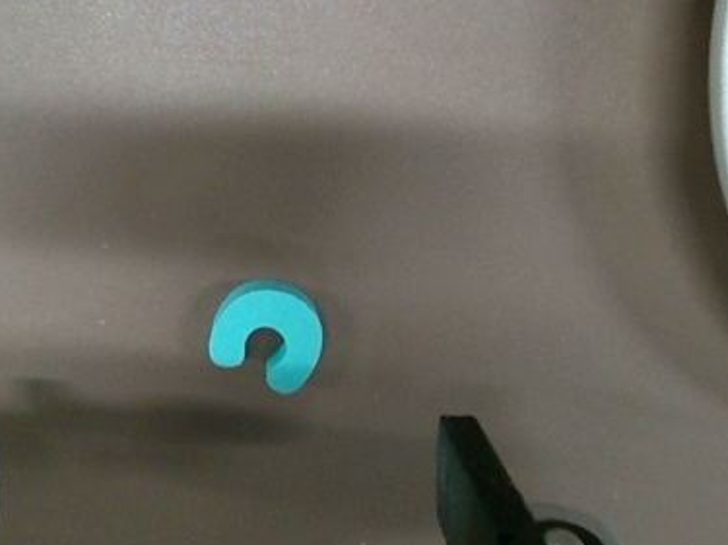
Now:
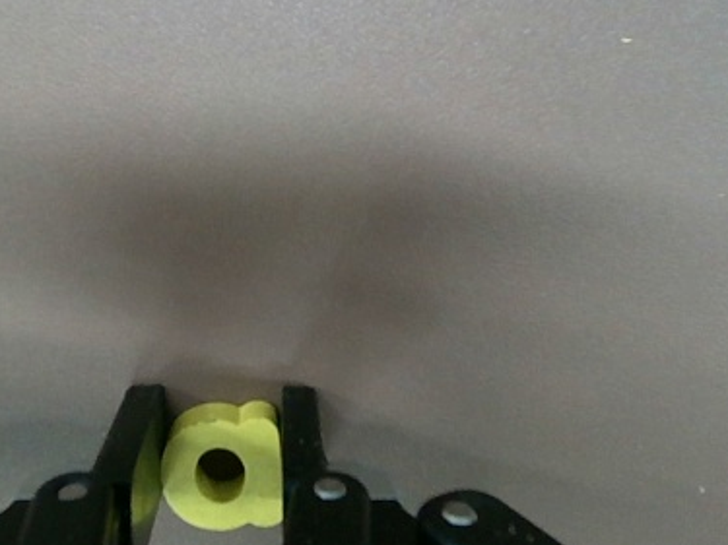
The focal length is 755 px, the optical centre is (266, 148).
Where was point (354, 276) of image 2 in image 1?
out of view
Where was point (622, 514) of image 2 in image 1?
out of view
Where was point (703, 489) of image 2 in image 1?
out of view
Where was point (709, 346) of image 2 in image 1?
out of view
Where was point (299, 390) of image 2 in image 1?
on the gripper
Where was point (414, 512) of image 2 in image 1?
on the gripper
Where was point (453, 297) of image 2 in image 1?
out of view
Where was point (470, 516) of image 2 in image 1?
on the gripper
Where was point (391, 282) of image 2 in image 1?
out of view
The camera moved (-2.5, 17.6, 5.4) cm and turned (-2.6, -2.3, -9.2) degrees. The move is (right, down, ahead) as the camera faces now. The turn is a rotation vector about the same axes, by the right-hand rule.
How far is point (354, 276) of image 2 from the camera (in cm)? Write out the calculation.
Match in image 1: out of view, so can't triangulate
Estimated depth ≈ 15.2 cm
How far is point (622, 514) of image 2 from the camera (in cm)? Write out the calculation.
Match in image 1: out of view, so can't triangulate
Estimated depth ≈ 16.1 cm
